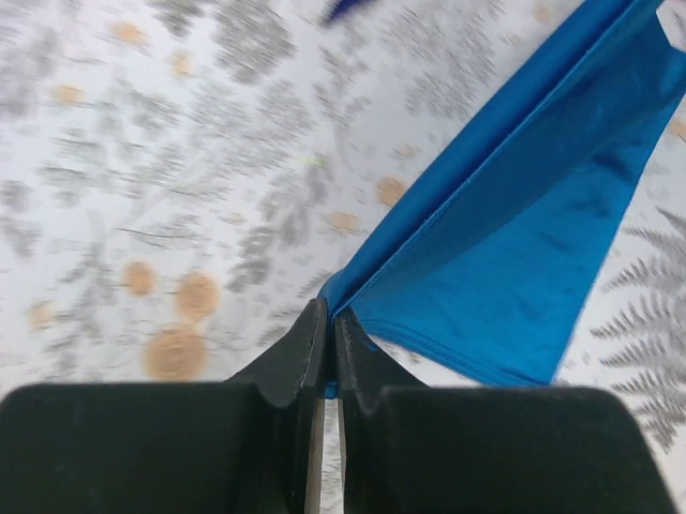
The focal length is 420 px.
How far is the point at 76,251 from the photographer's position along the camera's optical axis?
0.27 meters

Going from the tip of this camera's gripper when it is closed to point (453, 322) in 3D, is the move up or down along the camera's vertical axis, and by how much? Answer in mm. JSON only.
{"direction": "down", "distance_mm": 22}

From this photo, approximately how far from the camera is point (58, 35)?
28.0cm

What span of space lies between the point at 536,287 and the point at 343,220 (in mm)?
134

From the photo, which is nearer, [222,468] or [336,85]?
[222,468]

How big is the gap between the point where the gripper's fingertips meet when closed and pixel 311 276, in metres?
0.12

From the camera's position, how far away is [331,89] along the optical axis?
282 mm

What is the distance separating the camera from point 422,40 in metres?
0.29

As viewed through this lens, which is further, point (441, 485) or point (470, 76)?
point (470, 76)

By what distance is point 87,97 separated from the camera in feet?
0.91

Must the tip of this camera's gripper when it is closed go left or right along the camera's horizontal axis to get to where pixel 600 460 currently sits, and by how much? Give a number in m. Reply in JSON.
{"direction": "right", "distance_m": 0.020}

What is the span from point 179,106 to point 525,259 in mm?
251

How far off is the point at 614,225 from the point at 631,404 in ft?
0.39

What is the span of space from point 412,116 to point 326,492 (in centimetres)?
25.0

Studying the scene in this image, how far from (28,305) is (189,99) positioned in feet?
0.56

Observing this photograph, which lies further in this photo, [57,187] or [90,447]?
[57,187]

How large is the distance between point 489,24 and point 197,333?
287 millimetres

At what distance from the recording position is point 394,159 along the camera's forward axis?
27.9 cm

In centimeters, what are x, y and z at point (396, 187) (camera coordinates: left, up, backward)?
(-4.1, 4.8, -27.8)

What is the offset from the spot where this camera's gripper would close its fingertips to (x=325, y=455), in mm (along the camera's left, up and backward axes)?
(1, -35, 36)

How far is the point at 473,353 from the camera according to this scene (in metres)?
0.27

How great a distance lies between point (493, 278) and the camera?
274 millimetres

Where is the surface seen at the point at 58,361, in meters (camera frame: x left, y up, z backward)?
(0.176, -0.064, -0.265)

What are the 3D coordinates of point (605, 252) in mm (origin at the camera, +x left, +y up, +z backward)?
(-180, 6, -277)

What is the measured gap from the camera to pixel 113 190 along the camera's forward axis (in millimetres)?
273
